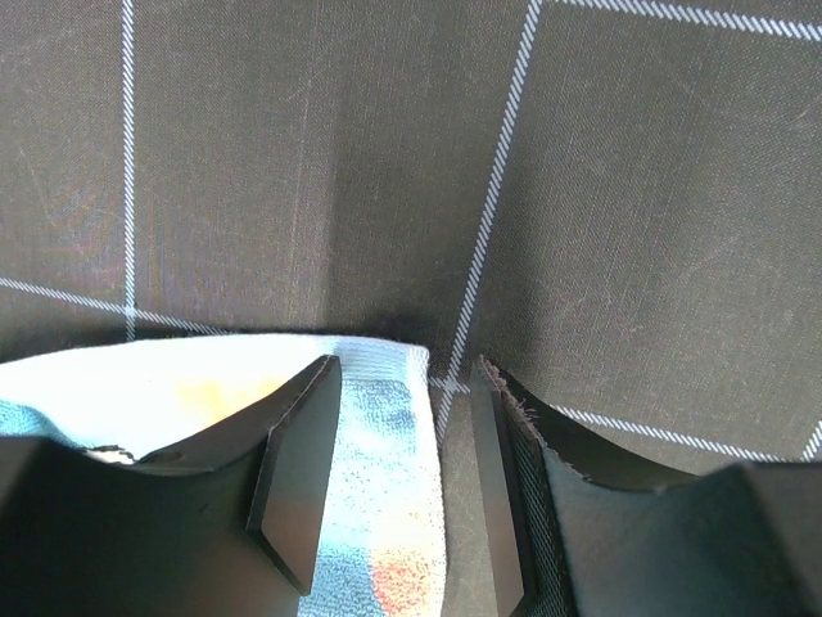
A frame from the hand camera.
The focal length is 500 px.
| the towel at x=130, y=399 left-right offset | 0.09m left. |
